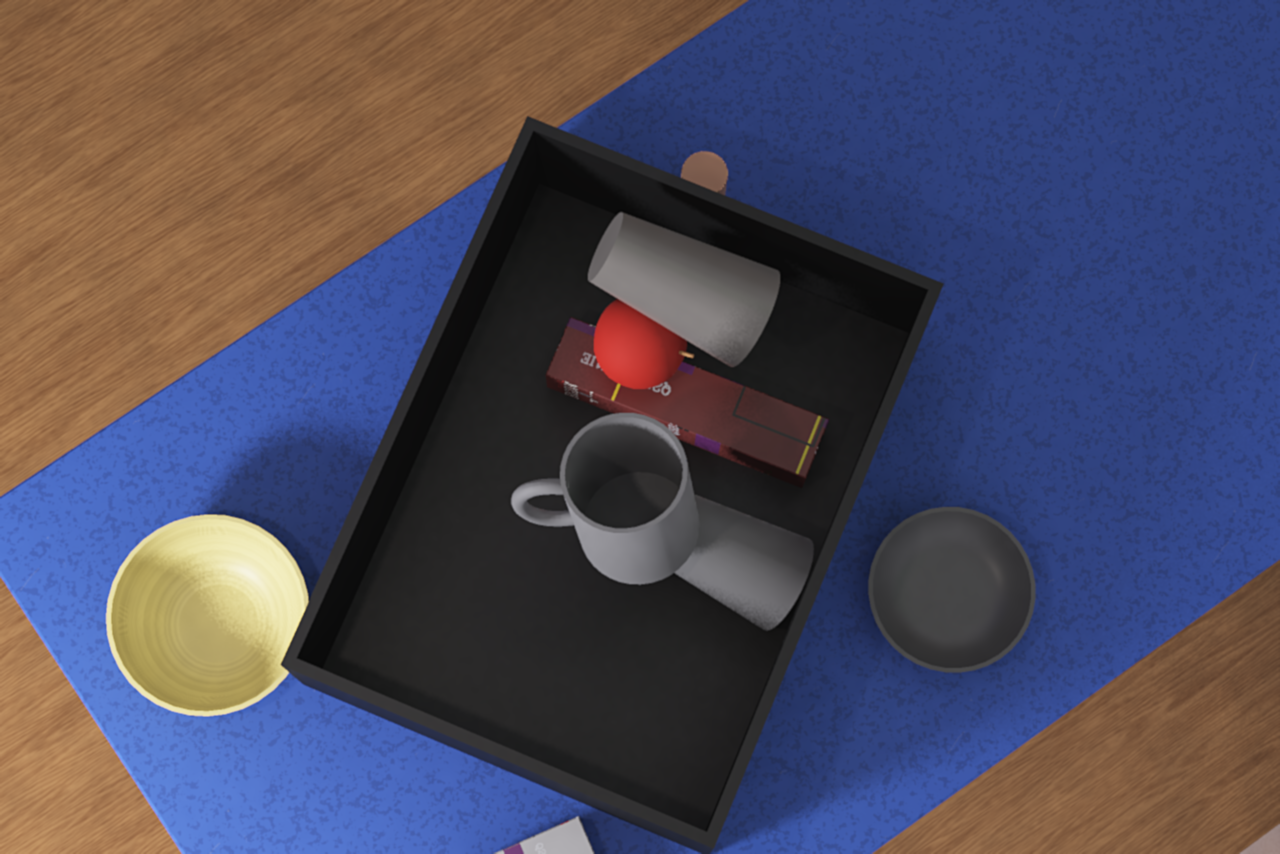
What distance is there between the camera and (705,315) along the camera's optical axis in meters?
1.615

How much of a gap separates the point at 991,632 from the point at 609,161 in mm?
415

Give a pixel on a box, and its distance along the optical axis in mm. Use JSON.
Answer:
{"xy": [697, 409], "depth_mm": 1708}

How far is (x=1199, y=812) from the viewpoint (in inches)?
93.72

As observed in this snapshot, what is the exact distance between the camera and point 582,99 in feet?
8.286

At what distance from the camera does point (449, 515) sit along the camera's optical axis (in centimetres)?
173.0

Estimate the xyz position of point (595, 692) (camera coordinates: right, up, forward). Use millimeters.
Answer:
(-30, -182, 1705)

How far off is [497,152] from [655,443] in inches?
38.57

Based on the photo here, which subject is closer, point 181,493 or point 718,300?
point 718,300

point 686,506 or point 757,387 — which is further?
point 757,387

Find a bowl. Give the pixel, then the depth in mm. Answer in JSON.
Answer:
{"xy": [205, 614], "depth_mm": 1714}

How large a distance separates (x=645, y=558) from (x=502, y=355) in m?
0.242

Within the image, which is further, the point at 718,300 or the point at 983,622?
the point at 983,622

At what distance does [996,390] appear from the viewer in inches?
69.08

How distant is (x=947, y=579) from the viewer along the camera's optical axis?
1.722 meters

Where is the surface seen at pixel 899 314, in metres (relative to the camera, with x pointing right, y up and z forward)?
(0.180, 0.078, 1.726)

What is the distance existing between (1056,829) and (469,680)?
87.0cm

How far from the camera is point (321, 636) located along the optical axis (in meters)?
1.651

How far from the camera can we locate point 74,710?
2393mm
